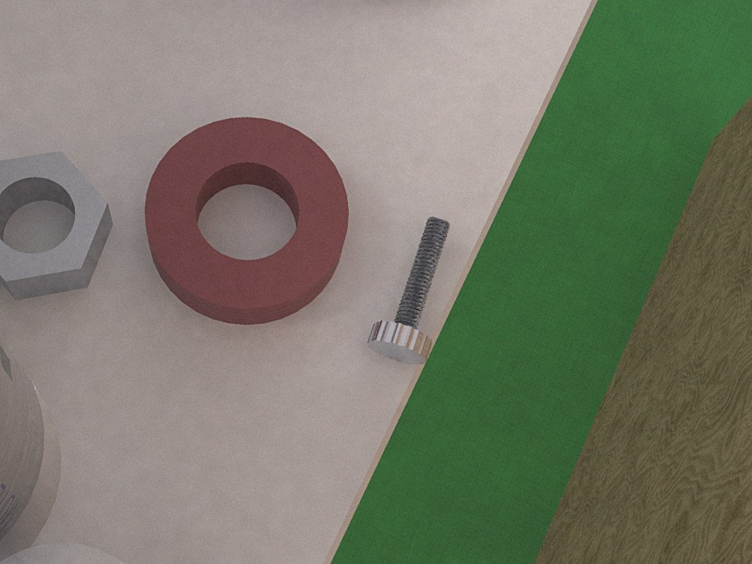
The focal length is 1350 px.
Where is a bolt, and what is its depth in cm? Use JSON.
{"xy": [404, 327], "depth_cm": 41.0}
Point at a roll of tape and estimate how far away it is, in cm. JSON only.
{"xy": [268, 167], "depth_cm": 42.1}
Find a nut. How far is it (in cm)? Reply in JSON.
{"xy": [84, 237], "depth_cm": 40.6}
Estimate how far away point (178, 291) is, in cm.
41.6
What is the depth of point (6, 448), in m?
0.314
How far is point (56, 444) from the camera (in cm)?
39.6
